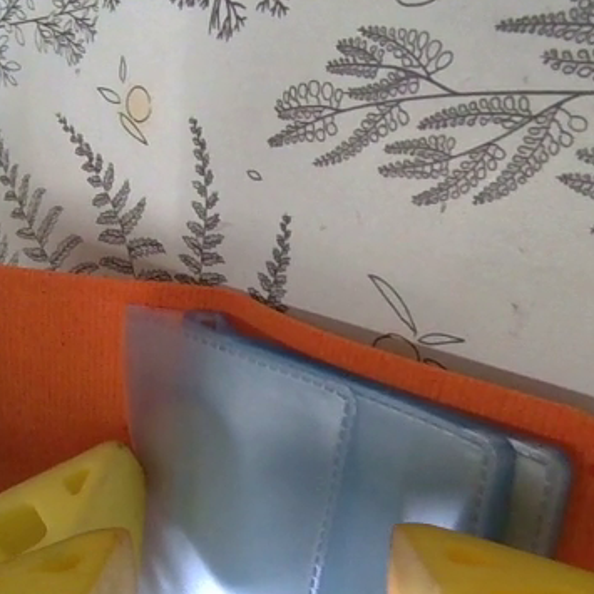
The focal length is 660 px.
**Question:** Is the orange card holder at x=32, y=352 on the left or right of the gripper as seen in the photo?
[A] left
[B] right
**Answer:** A

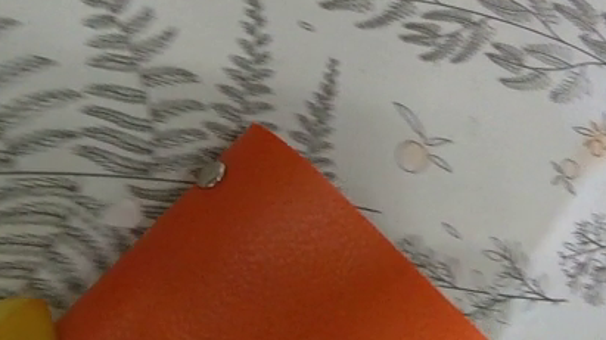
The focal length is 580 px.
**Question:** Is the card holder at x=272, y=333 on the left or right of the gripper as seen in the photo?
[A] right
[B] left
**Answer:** B

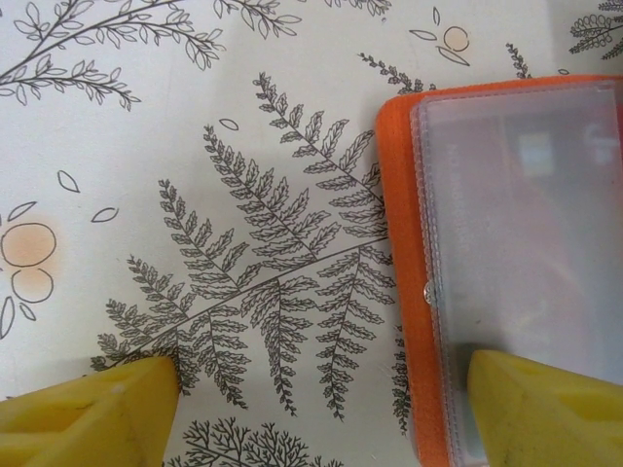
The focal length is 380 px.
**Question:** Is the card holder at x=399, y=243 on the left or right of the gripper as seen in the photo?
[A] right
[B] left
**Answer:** A

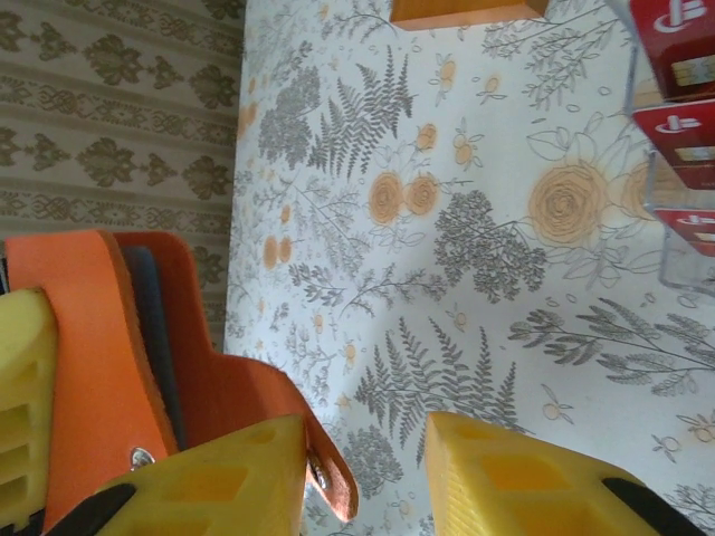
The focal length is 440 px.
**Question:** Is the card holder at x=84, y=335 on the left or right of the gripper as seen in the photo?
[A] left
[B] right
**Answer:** A

